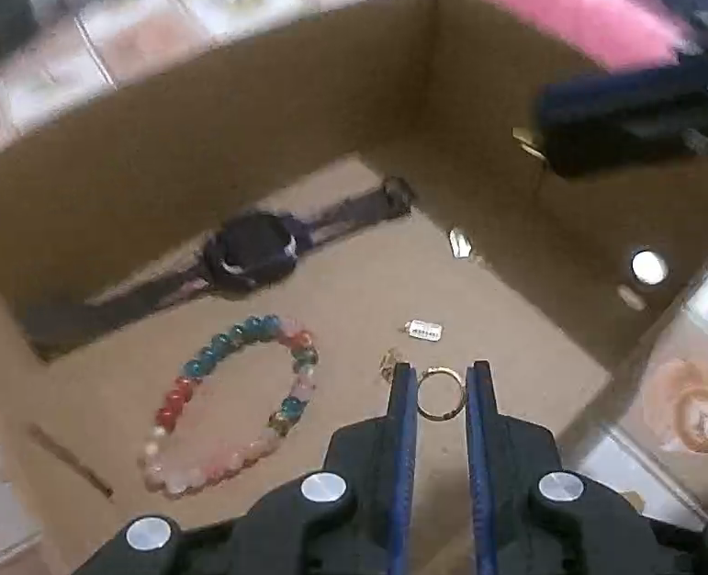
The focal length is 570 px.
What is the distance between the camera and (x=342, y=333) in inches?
11.15

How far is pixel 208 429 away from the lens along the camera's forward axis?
0.251 meters

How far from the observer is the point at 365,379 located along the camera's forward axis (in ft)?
0.882

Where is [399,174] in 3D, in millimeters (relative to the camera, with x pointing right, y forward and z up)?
(28, 350, 71)

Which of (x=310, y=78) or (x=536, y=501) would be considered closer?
(x=536, y=501)

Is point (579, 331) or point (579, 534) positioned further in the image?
point (579, 331)

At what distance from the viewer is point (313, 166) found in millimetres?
326

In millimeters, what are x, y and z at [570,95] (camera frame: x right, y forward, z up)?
(55, 131, 49)

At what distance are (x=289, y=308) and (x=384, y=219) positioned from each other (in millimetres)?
78

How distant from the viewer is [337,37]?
0.269m

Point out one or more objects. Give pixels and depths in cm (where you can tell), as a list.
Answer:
- thin brown stick (72, 459)
- thin gold ring (439, 416)
- dark watch (246, 251): 29.2 cm
- multicoloured bead bracelet (237, 402)
- open cardboard box (182, 90): 23.4 cm

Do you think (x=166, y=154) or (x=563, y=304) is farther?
(x=563, y=304)

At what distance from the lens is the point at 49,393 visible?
0.247m

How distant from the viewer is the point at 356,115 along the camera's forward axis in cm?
32.1

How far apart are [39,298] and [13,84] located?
0.293 meters

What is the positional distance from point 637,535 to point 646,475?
0.212 meters

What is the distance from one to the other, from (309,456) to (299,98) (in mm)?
177

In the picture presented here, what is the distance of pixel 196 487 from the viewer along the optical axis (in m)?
0.234
